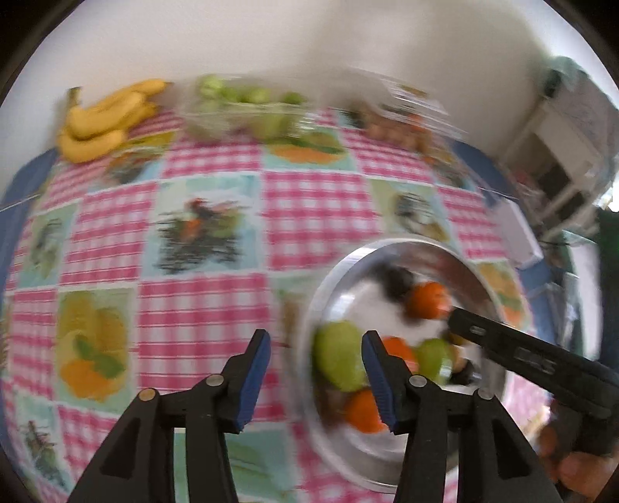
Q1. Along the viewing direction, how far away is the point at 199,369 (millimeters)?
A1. Maybe 157 millimeters.

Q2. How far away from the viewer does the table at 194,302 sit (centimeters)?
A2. The depth is 17.8 centimeters.

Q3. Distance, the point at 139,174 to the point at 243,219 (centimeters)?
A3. I'd say 16.2 centimeters.

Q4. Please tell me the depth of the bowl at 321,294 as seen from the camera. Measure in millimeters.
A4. 169 millimeters from the camera.

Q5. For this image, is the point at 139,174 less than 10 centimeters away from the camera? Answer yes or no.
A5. no

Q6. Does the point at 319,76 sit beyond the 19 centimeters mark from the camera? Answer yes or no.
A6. yes

